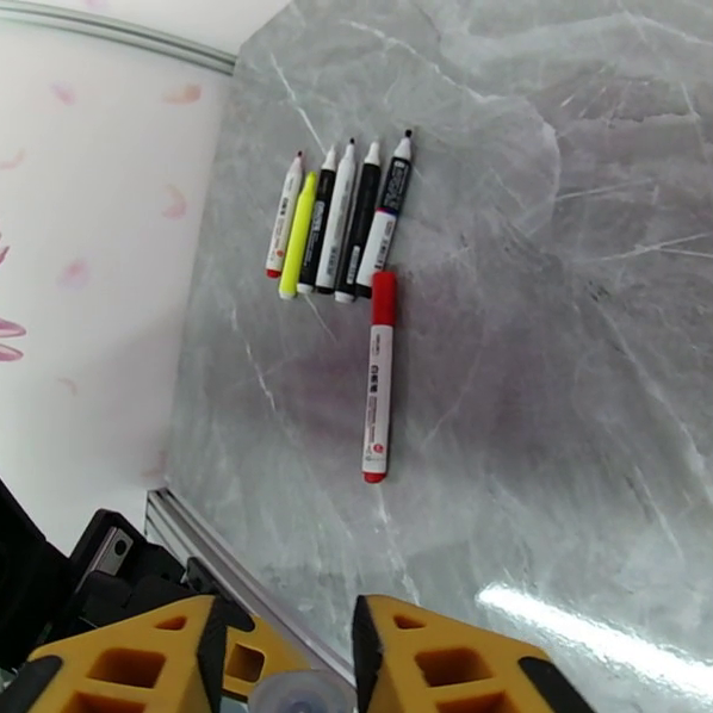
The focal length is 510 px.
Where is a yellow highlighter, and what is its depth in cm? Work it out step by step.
Position in the image: (297, 237)
Endpoints: (285, 299), (311, 171)
Size in pixels = √((311 − 285)² + (299 − 171)²) = 131 px
Actual size ≈ 12.3 cm
Distance = focal length × actual size / size in pixels = 510 × 12.3 / 131 = 47.9 cm
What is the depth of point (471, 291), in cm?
29.2
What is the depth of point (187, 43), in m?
0.689
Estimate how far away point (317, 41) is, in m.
0.486
